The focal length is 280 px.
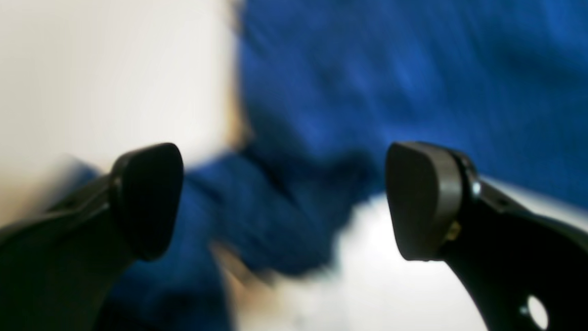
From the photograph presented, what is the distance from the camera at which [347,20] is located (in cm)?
19.8

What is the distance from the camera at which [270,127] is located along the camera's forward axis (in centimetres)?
18.5

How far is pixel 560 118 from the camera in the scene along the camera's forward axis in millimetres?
184

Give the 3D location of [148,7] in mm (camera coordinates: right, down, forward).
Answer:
(-103, -112, 198)

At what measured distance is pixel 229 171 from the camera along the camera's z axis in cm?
18.1

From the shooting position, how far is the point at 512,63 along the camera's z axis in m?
0.192

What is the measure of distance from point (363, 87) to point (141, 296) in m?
0.196

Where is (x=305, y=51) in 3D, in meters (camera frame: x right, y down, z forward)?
(0.008, -0.078, 0.194)

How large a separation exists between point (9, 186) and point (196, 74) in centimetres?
14.8

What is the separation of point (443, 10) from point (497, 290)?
20.2 cm

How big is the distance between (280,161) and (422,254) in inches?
4.71

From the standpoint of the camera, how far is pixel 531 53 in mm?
192

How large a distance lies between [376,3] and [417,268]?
0.593 ft

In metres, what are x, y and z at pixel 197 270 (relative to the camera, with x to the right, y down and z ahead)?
(-0.061, 0.066, 0.172)

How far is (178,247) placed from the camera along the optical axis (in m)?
0.174

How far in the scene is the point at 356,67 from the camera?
0.633ft

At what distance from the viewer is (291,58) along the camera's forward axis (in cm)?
19.3

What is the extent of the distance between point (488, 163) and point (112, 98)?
0.838 ft
